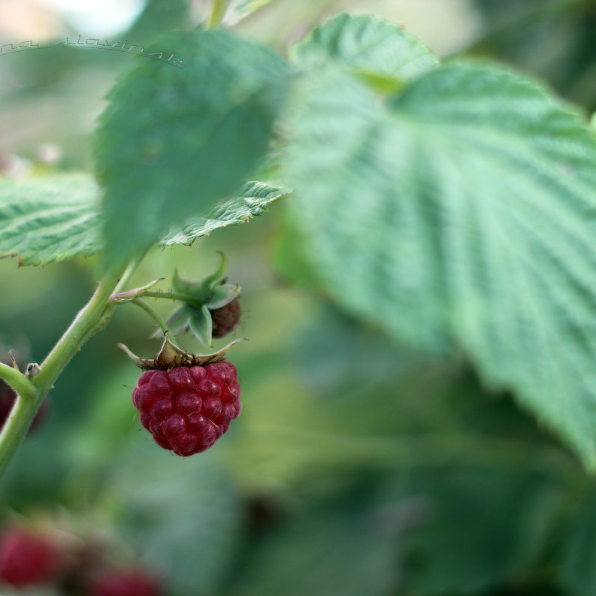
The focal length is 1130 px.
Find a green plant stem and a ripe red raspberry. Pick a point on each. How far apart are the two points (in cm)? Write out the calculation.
Green plant stem: pixel (155, 296), depth ~ 18.2 cm
Ripe red raspberry: pixel (189, 405), depth ~ 19.9 cm
Offset in the image plane ~ 1.9 cm
Depth offset = 19.9 - 18.2 = 1.7 cm
Total distance = sqrt(offset in the image plane**2 + depth offset**2) = sqrt(1.9**2 + 1.7**2) = 2.5 cm
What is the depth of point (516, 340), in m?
0.141
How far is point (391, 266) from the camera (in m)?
0.139
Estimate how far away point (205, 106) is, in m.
0.157
